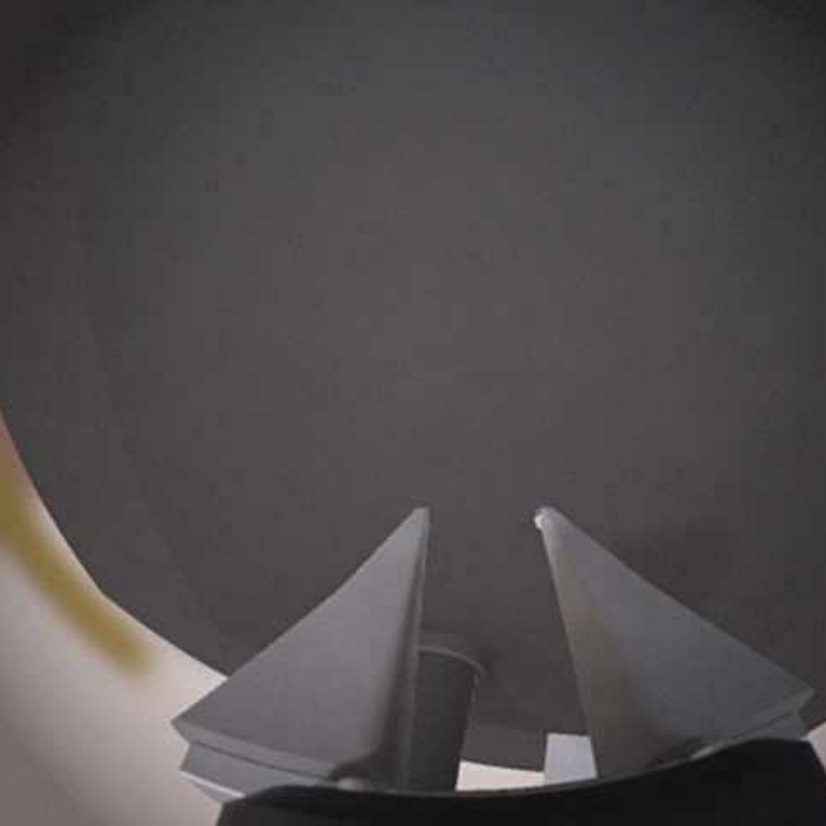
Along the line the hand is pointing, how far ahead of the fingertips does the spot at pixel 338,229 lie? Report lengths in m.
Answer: ~0.11 m.
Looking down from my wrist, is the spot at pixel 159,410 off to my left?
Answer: Yes.
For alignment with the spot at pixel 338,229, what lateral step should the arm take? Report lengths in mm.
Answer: Left 67 mm.
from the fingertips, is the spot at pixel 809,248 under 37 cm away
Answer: Yes.
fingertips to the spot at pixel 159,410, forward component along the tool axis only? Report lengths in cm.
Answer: ~17 cm.
